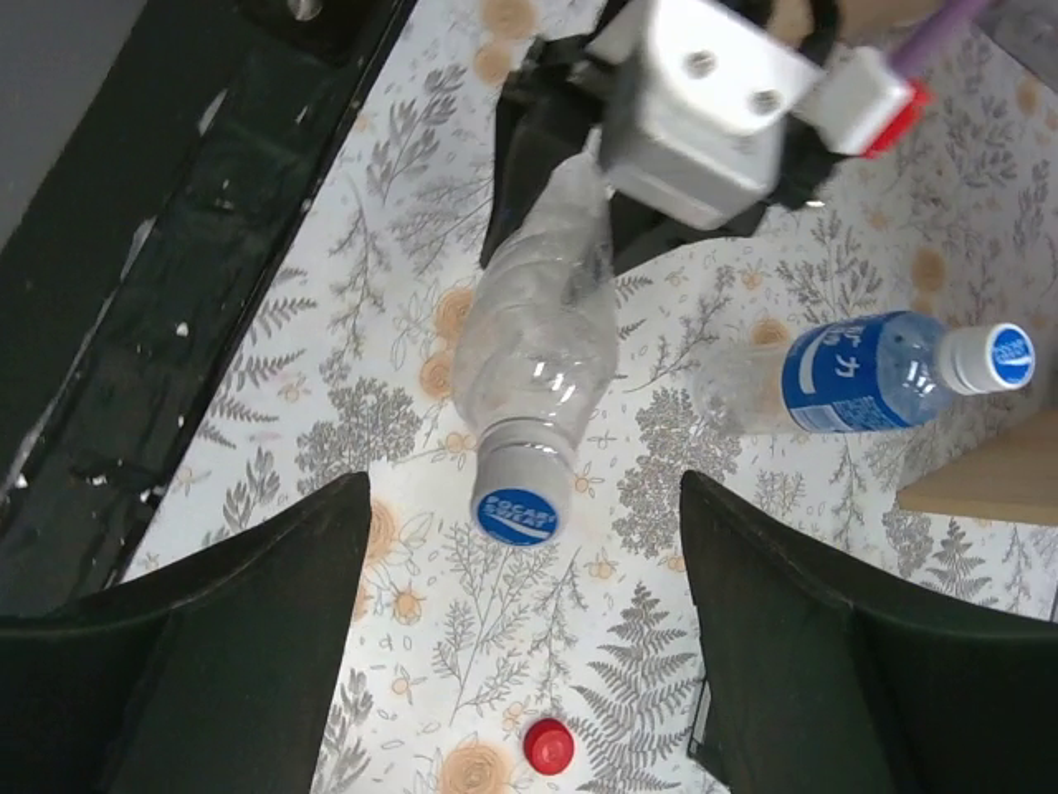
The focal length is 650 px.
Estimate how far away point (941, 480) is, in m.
0.52
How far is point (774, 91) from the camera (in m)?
0.16
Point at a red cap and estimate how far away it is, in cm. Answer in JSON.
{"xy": [549, 740], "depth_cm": 41.1}
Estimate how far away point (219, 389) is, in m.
0.37
